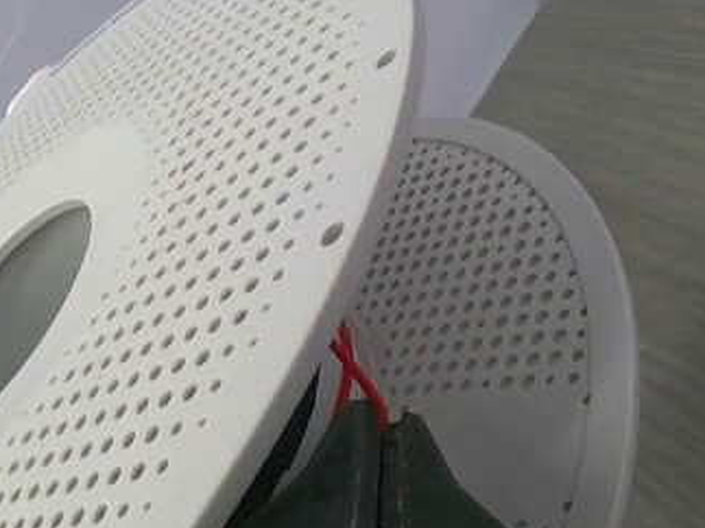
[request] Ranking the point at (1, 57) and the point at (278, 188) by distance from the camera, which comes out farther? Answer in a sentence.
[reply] The point at (1, 57) is the more distant one.
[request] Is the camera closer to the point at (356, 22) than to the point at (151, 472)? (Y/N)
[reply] N.
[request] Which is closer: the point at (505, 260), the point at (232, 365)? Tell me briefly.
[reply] the point at (232, 365)
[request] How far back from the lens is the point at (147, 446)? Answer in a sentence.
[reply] The point at (147, 446) sits about 9.5 centimeters away.
